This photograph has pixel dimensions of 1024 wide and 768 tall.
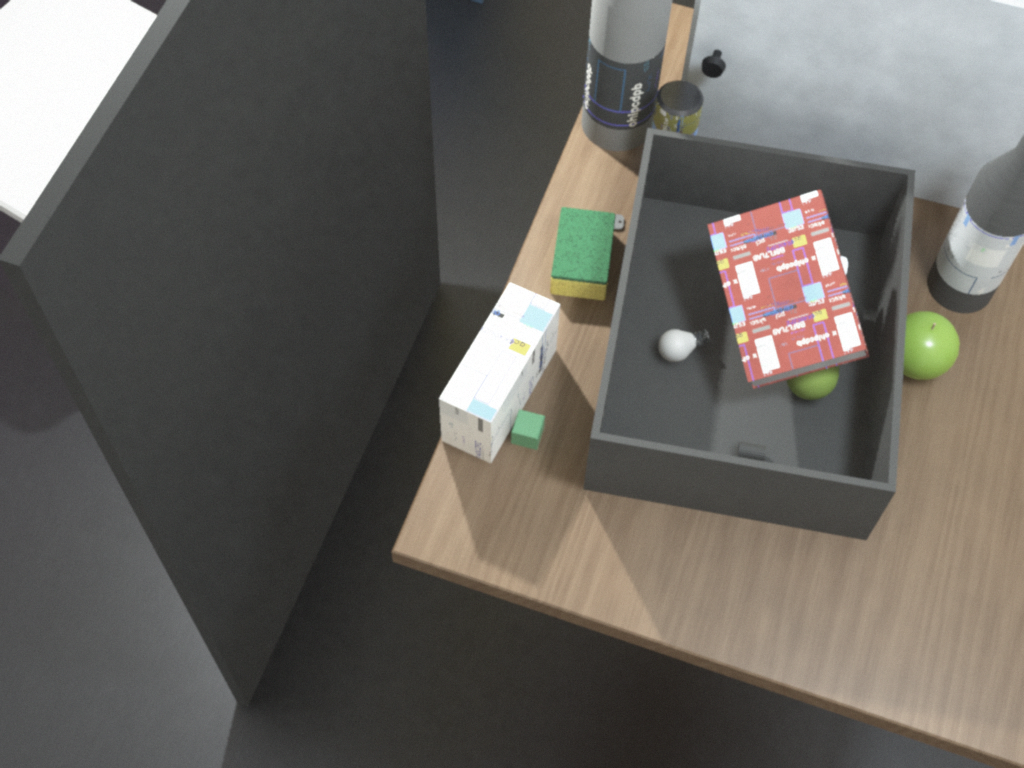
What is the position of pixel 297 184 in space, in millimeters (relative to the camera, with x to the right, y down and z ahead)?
(-265, -247, 1718)

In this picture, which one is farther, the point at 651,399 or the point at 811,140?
the point at 811,140

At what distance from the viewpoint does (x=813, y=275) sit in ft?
4.735

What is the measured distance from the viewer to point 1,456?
2.445 metres

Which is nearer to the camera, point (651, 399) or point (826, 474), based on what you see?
point (826, 474)

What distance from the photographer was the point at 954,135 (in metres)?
1.563

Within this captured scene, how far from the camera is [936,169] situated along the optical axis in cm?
161.8

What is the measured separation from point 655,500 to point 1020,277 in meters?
0.528

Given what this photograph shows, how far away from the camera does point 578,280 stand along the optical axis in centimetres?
156.2

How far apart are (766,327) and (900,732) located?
42.7 cm

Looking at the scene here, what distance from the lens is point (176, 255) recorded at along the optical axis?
56.51 inches

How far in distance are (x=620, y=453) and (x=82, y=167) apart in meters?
0.575

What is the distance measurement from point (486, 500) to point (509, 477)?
0.036 meters

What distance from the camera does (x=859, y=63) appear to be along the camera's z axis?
1.515 m

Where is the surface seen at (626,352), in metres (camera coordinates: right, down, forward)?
(0.128, -0.035, 1.555)

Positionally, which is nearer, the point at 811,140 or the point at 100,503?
the point at 811,140

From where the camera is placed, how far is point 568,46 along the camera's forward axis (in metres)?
2.937

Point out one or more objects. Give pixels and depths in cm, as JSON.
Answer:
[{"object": "book", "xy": [787, 290], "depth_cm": 144.9}, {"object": "sponge", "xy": [582, 253], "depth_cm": 157.7}]
